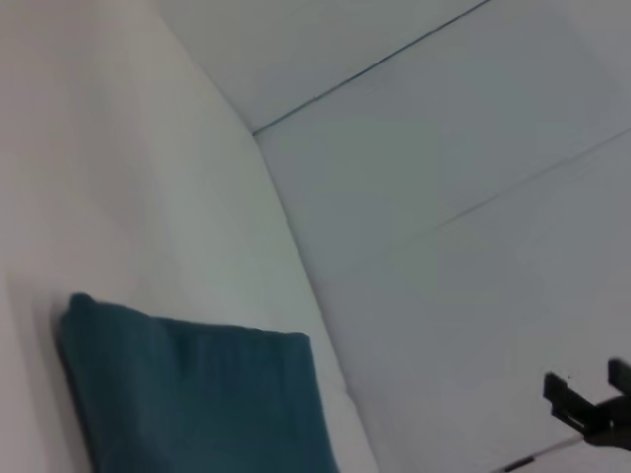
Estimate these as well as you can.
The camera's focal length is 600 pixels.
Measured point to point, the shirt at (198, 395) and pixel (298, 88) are eight hundred eighty-nine millimetres apart.
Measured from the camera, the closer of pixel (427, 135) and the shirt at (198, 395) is the shirt at (198, 395).
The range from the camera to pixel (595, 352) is eight hundred seventeen millimetres.
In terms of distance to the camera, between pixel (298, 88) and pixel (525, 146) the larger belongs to pixel (298, 88).
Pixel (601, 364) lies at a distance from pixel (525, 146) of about three hundred sixty-four millimetres.
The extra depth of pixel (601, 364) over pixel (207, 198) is one hundred thirty-three millimetres.
